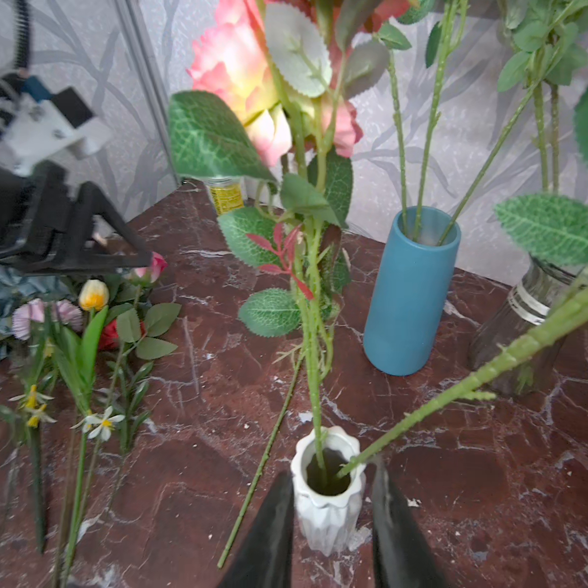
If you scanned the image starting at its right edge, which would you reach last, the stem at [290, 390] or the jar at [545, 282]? the stem
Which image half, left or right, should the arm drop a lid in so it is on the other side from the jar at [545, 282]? left
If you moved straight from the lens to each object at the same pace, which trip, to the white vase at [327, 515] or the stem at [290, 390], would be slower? the stem
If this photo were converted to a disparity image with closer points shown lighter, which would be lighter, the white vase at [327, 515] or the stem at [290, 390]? the white vase
